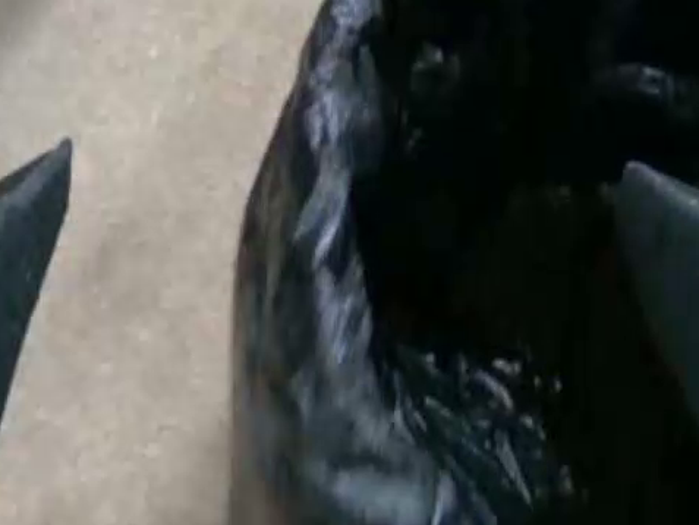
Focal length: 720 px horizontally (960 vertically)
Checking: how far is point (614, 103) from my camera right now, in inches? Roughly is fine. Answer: around 13 in
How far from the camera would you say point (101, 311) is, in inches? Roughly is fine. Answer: around 17 in
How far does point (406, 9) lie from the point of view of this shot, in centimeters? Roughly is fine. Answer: around 25 cm
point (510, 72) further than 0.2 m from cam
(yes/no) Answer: yes
